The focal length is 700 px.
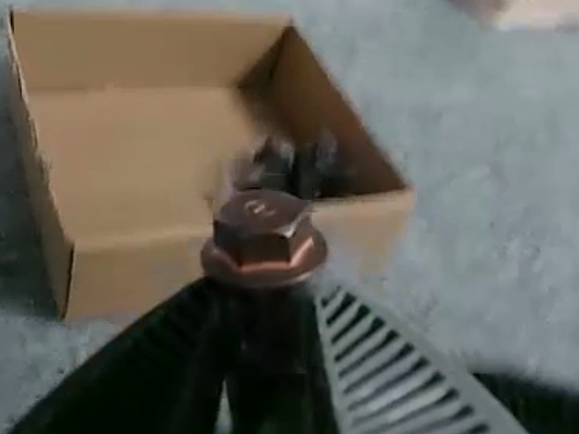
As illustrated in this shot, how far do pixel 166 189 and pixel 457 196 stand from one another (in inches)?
6.59

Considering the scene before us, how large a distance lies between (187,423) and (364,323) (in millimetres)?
30

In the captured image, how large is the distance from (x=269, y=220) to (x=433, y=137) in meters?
0.340

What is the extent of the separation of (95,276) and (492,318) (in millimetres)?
190

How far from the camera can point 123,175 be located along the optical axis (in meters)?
0.337

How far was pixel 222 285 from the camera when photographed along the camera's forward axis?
117 mm

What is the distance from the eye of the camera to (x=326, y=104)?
1.294 ft

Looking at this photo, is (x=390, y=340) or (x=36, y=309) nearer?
(x=390, y=340)

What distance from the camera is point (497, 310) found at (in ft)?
1.132

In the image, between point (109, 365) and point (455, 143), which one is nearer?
point (109, 365)

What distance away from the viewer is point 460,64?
51.5cm

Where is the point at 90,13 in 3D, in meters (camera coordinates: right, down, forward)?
(-0.098, -0.101, 0.340)

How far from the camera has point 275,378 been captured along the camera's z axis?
125 mm

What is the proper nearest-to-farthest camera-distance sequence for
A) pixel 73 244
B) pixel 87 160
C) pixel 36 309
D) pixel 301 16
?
pixel 73 244
pixel 36 309
pixel 87 160
pixel 301 16

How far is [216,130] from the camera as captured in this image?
379 millimetres

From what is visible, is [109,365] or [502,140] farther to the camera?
[502,140]

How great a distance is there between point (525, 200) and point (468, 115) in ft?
0.263

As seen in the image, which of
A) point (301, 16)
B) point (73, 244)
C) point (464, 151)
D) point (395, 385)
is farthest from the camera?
point (301, 16)

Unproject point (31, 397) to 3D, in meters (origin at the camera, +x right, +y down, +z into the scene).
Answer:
(-0.091, 0.063, 0.251)

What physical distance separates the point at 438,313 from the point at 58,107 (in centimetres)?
21.5

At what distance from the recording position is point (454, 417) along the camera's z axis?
0.088m

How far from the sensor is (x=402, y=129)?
0.433 m

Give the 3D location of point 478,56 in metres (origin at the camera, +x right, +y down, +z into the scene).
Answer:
(0.145, -0.123, 0.531)
